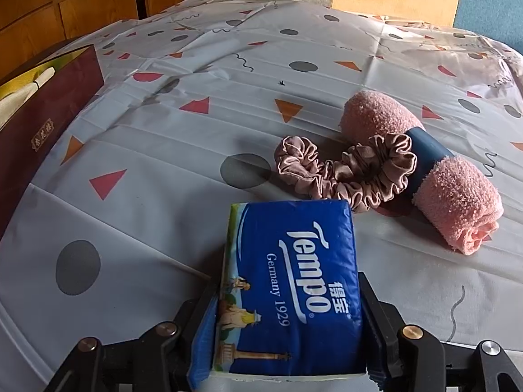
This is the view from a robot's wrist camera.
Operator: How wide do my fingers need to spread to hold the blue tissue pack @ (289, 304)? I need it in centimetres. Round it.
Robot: 5 cm
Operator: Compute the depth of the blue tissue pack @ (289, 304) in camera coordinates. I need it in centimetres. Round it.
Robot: 9 cm
